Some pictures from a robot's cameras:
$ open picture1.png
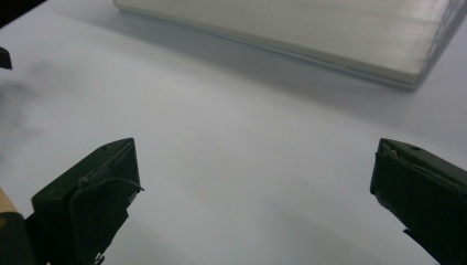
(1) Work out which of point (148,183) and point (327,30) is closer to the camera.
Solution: point (148,183)
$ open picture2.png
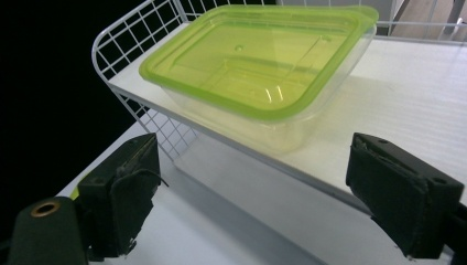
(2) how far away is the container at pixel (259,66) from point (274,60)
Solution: around 1.2 centimeters
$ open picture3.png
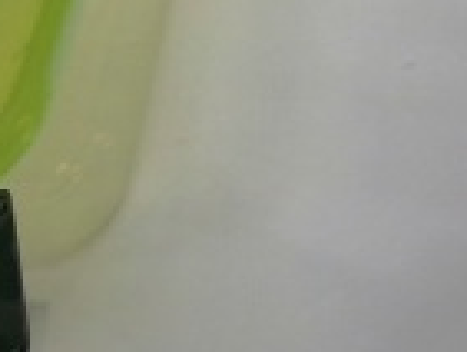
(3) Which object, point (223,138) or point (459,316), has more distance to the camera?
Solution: point (223,138)
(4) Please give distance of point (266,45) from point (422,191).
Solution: around 6.3 centimeters
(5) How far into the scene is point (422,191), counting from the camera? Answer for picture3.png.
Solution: around 14.9 centimeters
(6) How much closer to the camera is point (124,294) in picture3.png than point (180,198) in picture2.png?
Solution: 24.0 centimeters
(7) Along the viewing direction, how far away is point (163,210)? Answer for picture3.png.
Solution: around 17.4 centimeters
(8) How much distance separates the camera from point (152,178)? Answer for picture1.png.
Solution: around 19.0 centimeters
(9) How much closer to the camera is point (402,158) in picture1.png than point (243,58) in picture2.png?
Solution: 10.5 centimeters
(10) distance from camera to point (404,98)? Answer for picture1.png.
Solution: around 18.5 centimeters
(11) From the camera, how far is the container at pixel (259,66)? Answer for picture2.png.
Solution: around 17.0 centimeters
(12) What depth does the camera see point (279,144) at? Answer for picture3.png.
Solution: around 17.0 centimeters
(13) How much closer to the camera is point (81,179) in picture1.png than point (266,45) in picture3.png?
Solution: 12.7 centimeters
